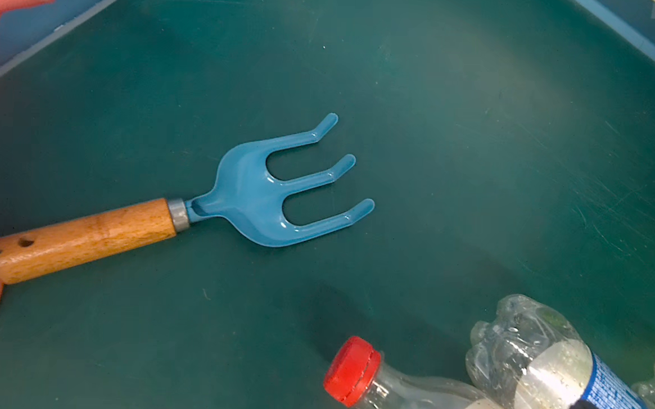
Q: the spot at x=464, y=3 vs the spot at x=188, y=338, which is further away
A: spot at x=464, y=3
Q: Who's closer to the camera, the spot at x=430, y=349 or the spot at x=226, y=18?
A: spot at x=430, y=349
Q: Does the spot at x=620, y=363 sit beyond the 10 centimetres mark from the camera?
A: yes
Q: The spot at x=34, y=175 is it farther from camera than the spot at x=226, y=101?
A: no
